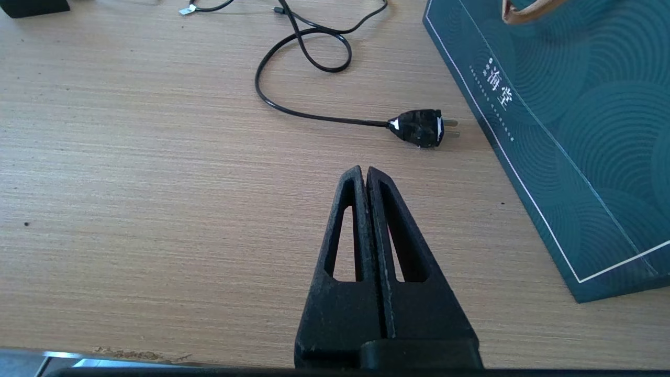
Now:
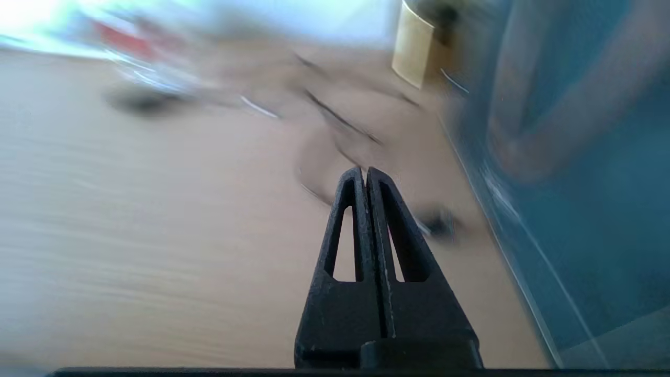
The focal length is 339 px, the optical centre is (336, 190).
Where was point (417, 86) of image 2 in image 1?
out of view
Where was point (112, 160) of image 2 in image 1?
out of view
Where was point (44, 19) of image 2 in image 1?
out of view
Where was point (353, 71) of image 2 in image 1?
out of view
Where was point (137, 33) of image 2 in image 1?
out of view
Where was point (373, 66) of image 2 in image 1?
out of view
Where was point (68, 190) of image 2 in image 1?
out of view
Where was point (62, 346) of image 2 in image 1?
out of view
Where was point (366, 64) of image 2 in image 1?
out of view
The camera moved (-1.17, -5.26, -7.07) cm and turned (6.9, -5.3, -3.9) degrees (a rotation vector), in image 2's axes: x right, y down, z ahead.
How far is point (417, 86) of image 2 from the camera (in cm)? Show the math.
In image 1: out of view, so can't triangulate
Estimated depth ≈ 50.0 cm
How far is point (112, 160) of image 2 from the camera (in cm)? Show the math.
In image 1: out of view, so can't triangulate
Estimated depth ≈ 42.3 cm
